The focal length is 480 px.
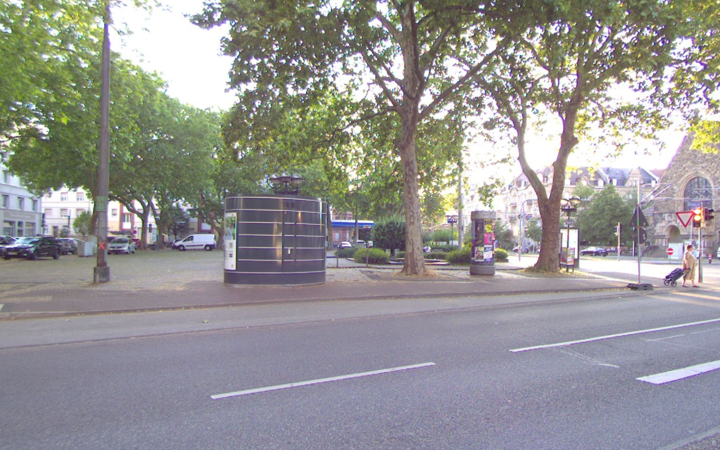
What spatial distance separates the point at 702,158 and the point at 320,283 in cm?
7968

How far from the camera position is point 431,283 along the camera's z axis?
635 inches

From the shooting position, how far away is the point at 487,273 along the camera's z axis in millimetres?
20146

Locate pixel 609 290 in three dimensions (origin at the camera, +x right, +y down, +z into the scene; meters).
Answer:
(8.26, 2.09, 16.05)

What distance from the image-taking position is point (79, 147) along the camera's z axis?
29.2 m

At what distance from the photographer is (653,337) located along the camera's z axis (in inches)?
307

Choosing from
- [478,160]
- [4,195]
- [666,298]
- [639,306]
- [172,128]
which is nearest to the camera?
[639,306]

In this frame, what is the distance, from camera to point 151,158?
38213 mm

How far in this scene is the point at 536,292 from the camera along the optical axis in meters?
15.2

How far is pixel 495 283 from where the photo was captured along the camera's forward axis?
16.5 m

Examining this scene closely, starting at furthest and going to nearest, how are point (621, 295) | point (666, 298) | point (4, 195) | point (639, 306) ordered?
point (4, 195)
point (621, 295)
point (666, 298)
point (639, 306)

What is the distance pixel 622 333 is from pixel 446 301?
5.03m

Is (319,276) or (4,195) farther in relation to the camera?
(4,195)

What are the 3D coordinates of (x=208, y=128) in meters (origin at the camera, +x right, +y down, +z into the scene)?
(-12.57, -7.64, 39.09)

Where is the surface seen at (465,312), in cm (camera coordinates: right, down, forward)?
(244, 194, 1103)

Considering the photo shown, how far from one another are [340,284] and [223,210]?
4272 mm

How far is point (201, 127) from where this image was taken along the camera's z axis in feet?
128

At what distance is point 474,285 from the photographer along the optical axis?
16.0m

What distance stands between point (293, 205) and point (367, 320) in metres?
5.98

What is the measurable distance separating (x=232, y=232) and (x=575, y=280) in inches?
495

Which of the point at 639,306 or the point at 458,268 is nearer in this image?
the point at 639,306

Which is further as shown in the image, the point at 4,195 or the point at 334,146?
the point at 4,195

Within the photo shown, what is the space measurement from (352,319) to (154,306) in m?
4.90
